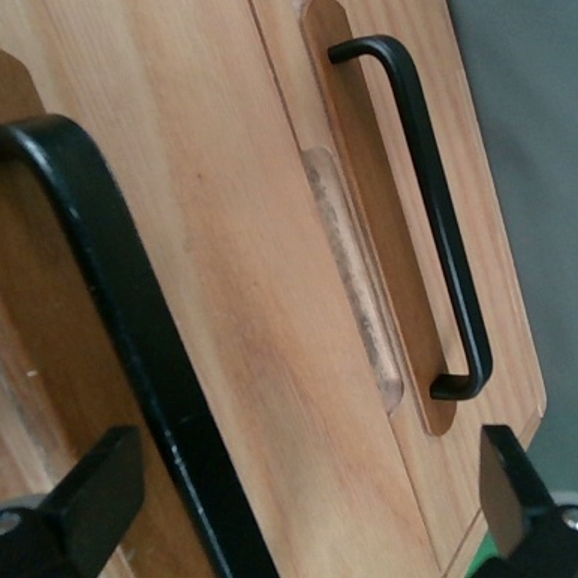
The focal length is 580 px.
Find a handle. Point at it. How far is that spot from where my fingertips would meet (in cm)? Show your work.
Where the fingertips would meet: at (304, 435), depth ≈ 15.5 cm
Handle: at (66, 160), depth ≈ 11.5 cm
Ahead = object depth − fingertip depth = 11.5 − 15.5 = -4.0 cm
Right of the fingertips ≈ -4.5 cm
Down from the fingertips ≈ -6.9 cm
Straight-line distance = √(ahead² + right² + down²) = √((-4.0)² + (-4.5)² + (-6.9)²) = 9.2 cm
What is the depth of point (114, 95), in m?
0.161
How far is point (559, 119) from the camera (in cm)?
32.4
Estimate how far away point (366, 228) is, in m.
0.248
